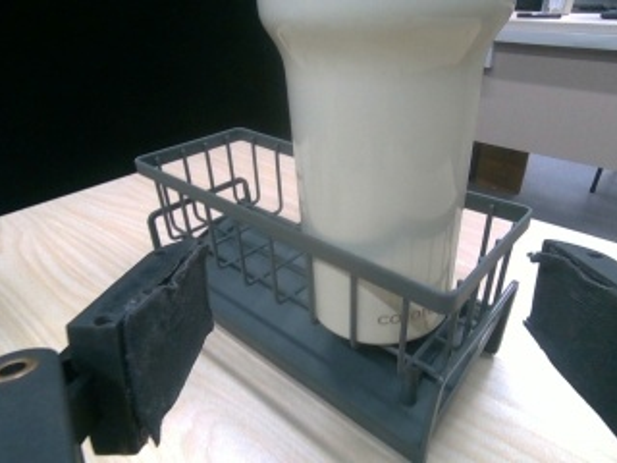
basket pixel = column 309, row 240
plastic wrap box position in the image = not in frame
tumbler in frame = YES
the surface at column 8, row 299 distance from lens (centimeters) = 32.9
